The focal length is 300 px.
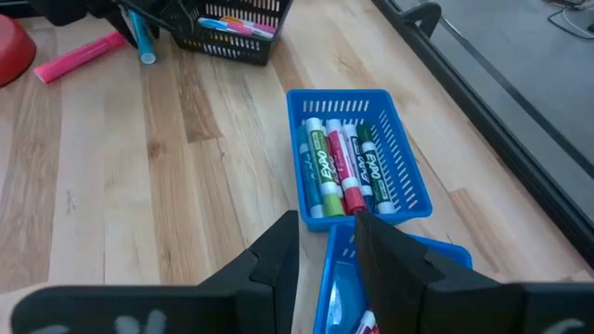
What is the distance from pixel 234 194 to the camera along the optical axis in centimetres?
31.1

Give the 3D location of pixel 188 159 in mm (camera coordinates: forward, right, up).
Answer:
(329, -120, 11)

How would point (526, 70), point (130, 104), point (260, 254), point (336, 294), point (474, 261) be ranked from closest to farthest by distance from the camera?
point (260, 254) < point (336, 294) < point (474, 261) < point (130, 104) < point (526, 70)

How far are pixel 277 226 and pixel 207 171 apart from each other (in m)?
0.250

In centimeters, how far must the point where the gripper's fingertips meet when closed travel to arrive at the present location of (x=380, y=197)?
20.6

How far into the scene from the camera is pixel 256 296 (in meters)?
0.046

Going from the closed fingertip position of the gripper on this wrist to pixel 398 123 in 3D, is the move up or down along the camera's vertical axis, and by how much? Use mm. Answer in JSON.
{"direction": "up", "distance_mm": 65}

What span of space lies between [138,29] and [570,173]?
2.015 metres

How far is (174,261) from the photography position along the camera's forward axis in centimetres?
27.0

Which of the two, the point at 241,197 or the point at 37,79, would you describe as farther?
the point at 37,79

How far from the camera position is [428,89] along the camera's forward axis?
42.9cm

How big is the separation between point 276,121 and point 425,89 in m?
0.223

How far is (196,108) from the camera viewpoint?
1.212 ft

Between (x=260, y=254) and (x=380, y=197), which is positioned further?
(x=380, y=197)

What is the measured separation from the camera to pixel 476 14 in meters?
2.334

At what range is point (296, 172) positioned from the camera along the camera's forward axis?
264 mm

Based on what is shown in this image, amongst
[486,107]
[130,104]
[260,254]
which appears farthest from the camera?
[486,107]

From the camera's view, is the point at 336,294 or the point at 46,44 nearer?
the point at 336,294

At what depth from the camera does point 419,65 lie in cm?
45.7

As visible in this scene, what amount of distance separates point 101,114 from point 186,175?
13.7cm

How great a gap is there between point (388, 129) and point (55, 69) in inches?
15.92

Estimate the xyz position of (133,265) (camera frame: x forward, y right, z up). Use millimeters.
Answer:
(264, -146, -85)

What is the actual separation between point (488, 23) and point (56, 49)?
275.8cm

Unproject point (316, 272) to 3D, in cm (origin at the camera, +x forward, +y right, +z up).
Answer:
(27.7, 1.7, -9.4)

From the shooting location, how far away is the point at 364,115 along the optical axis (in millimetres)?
351

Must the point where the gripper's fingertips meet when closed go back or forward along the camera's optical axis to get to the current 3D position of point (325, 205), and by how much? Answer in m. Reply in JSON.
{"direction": "forward", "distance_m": 0.171}

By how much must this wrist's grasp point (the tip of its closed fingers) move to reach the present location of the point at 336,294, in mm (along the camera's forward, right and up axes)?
(157, 23, -92)
